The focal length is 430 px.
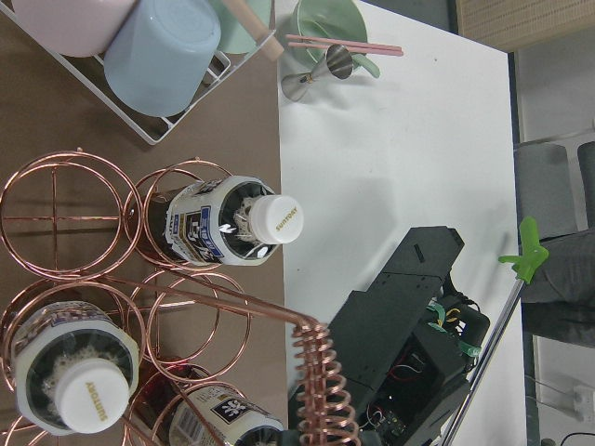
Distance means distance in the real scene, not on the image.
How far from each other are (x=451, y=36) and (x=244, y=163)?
628 millimetres

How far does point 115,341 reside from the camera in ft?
0.923

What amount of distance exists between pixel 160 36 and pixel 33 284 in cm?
24.2

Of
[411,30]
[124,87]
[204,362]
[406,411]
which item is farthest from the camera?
[411,30]

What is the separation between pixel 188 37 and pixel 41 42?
115mm

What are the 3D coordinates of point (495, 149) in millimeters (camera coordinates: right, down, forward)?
(435, -169, 954)

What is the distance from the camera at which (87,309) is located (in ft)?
1.019

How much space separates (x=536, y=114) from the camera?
2110 mm

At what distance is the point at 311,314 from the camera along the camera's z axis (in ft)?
2.193

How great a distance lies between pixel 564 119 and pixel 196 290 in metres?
2.122

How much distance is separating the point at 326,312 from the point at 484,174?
50.0cm

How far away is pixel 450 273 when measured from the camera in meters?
0.850

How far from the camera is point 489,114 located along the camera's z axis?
94.9 centimetres

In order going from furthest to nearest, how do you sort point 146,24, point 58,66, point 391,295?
point 391,295, point 58,66, point 146,24

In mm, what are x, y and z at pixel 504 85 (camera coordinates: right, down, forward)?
(471, -321, 986)

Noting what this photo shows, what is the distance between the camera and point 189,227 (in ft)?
1.083

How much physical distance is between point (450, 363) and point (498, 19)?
191.2 centimetres

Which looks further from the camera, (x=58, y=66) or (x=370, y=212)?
(x=370, y=212)

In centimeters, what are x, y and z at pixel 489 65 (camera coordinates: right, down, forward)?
(42.5, -35.5, 95.8)

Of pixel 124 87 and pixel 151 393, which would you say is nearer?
pixel 124 87

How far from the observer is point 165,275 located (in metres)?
0.448

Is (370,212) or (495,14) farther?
(495,14)

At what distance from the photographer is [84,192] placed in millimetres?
409
